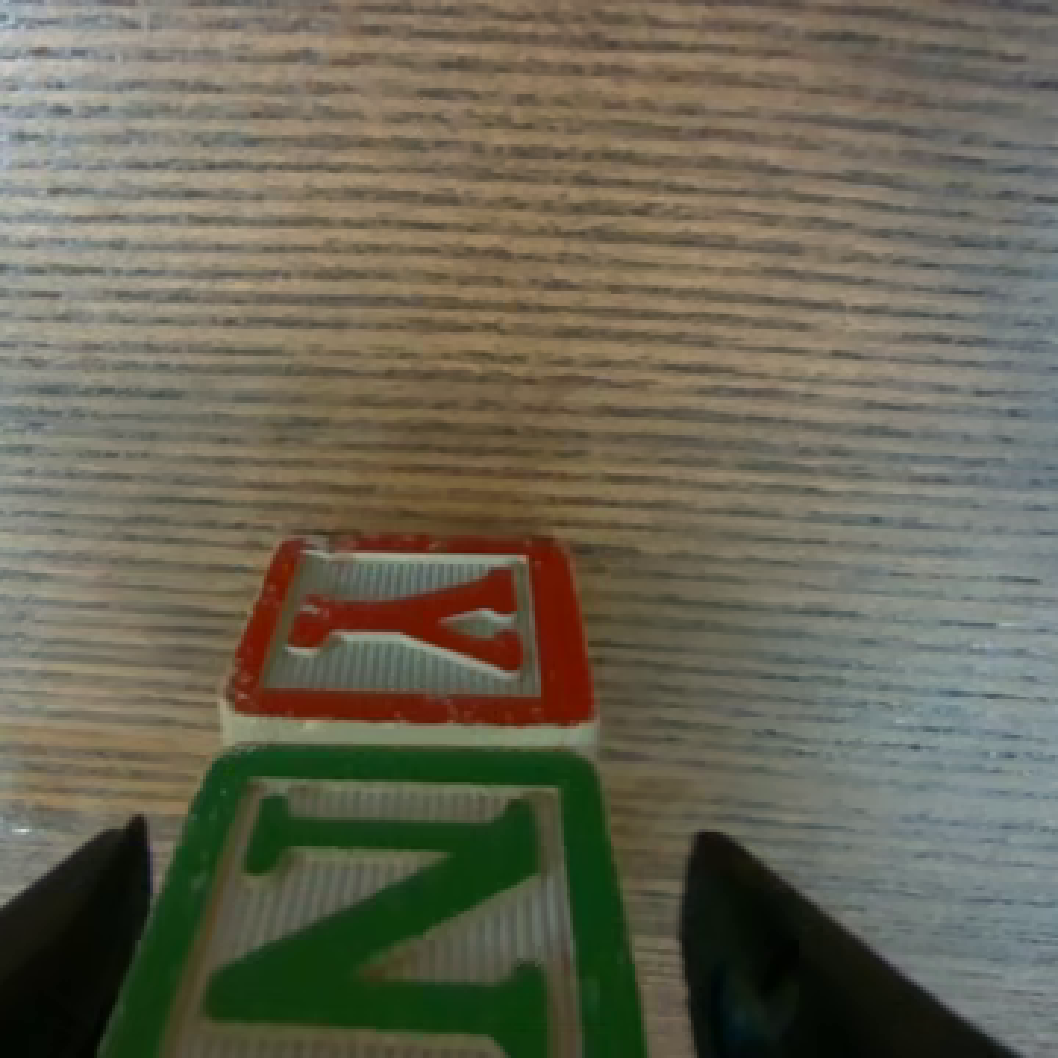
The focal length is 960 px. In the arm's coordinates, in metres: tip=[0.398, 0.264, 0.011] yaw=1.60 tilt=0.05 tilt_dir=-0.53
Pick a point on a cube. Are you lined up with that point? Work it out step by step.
Cube: pixel (386, 924)
Where the gripper would land: (418, 740)
Offset right in the picture ≈ -0.001 m
Offset up in the picture ≈ 0.024 m, after correcting for the viewing angle (in raw pixels, the point is below the landing spot)
Picture right, in the arm's axes = (cos(yaw), sin(yaw)) = (cos(1.60), sin(1.60)) = (-0.029, 1.000)
Picture up, in the arm's axes = (-sin(yaw), cos(yaw)) = (-1.000, -0.029)
Move = offset right × picture right + offset up × picture up = -0.001 × (-0.029, 1.000) + 0.024 × (-1.000, -0.029) = (-0.024, -0.002) m
Target = tip + move = (0.398, 0.264) + (-0.024, -0.002) = (0.374, 0.262) m
Length of the move = √((-0.024)² + (-0.002)²) = 0.024 m
Lined up (within 0.02 m)? 0.024 ≥ 0.02, so no
